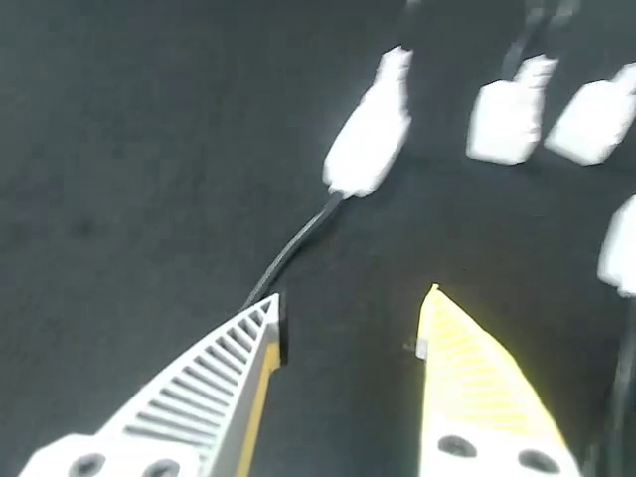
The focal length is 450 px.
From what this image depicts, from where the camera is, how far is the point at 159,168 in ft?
0.843

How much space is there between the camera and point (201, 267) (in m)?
0.227

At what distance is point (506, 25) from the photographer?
327mm

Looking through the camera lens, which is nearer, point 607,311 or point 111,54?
point 607,311

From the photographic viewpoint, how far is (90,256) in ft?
0.751

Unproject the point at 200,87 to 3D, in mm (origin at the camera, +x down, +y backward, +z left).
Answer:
(-93, -290, 68)

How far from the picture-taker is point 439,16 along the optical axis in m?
0.330

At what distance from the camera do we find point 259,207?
0.803 feet

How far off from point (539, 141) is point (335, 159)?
0.128 meters

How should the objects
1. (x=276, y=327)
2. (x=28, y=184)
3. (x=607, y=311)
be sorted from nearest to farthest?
(x=276, y=327) → (x=607, y=311) → (x=28, y=184)

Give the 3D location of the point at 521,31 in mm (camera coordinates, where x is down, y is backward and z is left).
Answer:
(-144, -324, -153)

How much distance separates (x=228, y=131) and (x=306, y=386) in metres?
0.155

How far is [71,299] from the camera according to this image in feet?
0.714

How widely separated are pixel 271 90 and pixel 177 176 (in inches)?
3.35

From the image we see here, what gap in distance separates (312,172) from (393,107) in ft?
0.183

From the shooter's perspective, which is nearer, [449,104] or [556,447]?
[556,447]

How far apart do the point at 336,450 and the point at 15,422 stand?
0.443 ft

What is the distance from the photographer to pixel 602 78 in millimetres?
301

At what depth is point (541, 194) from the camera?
252mm

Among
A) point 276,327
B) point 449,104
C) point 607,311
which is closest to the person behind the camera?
point 276,327

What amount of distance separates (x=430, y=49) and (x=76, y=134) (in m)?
0.236

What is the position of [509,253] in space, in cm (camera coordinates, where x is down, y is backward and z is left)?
(1.1, -23.3, -10.4)

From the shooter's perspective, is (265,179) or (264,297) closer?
(264,297)
